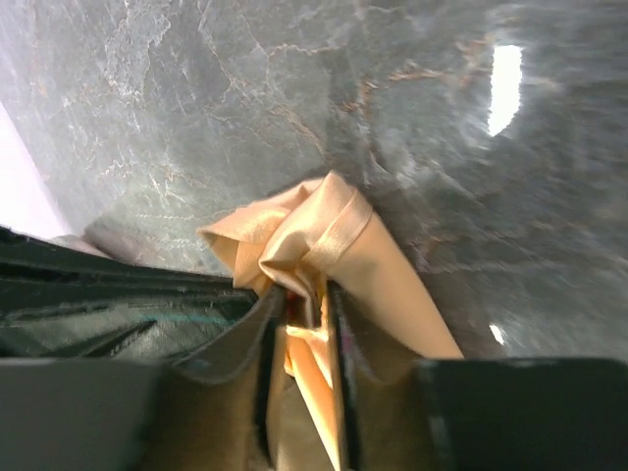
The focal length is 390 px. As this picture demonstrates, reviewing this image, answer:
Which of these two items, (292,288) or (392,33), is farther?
(292,288)

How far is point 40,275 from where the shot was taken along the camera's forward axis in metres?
0.115

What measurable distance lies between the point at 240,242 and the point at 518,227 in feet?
0.286

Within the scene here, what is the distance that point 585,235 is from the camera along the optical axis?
8.4 cm

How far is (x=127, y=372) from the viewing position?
0.034 metres

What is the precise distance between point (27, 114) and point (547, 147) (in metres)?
0.531

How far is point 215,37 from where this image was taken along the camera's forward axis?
142 mm

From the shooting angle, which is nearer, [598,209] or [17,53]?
[598,209]

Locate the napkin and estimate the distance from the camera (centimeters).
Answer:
(324, 235), 11.9 centimeters

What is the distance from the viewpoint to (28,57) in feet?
1.075

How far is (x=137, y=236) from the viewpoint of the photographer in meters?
0.341

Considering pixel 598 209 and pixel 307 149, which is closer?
pixel 598 209

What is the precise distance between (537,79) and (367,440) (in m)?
0.078

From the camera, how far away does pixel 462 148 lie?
0.095 meters

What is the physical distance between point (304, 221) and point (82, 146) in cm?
30.1

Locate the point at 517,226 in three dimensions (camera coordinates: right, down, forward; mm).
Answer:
(51, -3, 94)

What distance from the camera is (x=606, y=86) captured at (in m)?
0.070

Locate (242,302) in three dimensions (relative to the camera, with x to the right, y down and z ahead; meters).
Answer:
(-0.024, 0.023, 0.135)
